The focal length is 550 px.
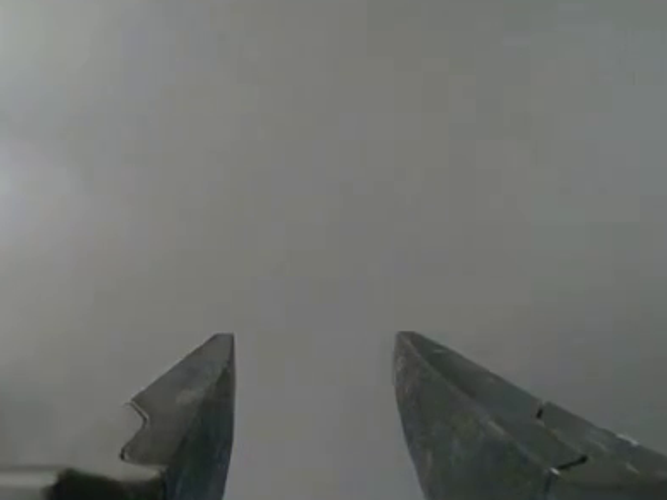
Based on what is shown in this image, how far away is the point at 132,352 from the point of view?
247 mm

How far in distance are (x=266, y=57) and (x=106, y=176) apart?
109mm

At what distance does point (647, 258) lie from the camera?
0.152 m

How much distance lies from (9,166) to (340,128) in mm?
243

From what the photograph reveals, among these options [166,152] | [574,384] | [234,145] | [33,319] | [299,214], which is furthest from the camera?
[33,319]

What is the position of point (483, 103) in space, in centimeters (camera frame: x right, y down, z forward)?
(4.6, -4.6, 18.0)

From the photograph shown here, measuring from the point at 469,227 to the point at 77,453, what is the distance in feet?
0.462

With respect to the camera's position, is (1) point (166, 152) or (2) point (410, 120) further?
(1) point (166, 152)

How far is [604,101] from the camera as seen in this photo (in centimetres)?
16.3

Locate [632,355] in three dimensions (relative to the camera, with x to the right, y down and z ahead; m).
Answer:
(0.075, 0.027, 0.151)

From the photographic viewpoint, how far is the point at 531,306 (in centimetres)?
16.5

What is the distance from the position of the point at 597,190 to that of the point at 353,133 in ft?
0.266

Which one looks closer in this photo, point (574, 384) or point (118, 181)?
point (574, 384)

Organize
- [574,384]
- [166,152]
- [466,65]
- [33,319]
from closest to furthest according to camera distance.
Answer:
[574,384] → [466,65] → [166,152] → [33,319]

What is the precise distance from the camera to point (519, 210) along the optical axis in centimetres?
17.0

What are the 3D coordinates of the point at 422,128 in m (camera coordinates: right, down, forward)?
(0.028, -0.040, 0.189)

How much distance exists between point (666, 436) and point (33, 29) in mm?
383

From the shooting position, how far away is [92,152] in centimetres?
28.4

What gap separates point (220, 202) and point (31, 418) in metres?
0.171

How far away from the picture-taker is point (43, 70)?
32.0cm

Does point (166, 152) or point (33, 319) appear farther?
point (33, 319)

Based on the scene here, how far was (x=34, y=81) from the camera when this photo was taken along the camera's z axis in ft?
1.067

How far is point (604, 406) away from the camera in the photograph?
0.499 ft
